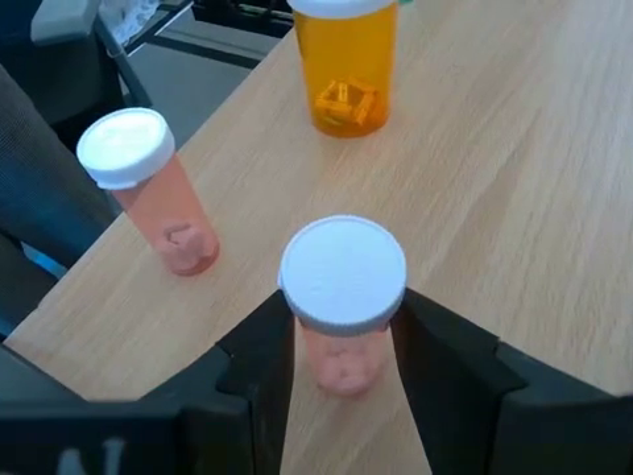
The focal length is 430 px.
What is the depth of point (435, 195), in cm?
17.2
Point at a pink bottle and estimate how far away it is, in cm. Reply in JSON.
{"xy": [342, 310], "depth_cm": 8.6}
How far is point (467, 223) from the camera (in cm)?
16.2
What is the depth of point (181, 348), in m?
0.15
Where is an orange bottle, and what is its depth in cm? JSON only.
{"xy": [346, 66], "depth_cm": 16.8}
